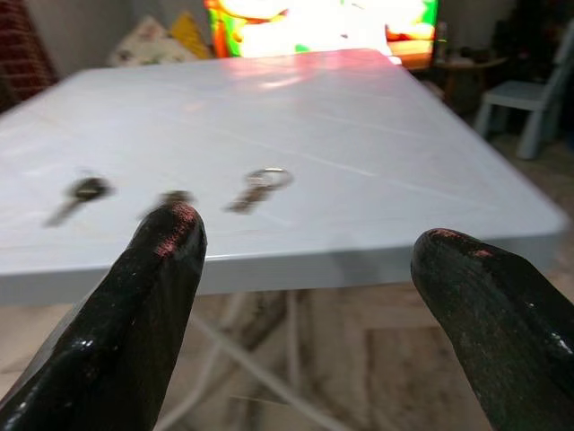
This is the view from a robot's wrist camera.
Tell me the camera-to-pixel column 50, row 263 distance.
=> Estimated at 0.319 m.
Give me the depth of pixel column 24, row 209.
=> Somewhere near 0.399 m.
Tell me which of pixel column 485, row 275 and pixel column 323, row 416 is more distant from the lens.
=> Looks like pixel column 323, row 416.
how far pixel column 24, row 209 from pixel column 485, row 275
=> About 0.464 m, straight-line.
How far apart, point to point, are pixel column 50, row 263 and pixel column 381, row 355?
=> Looks like 0.865 m.
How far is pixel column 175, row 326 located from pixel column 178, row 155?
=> approx 0.422 m
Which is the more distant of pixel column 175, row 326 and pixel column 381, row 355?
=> Pixel column 381, row 355 lies farther out.
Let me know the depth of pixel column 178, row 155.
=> I'd estimate 0.471 m.
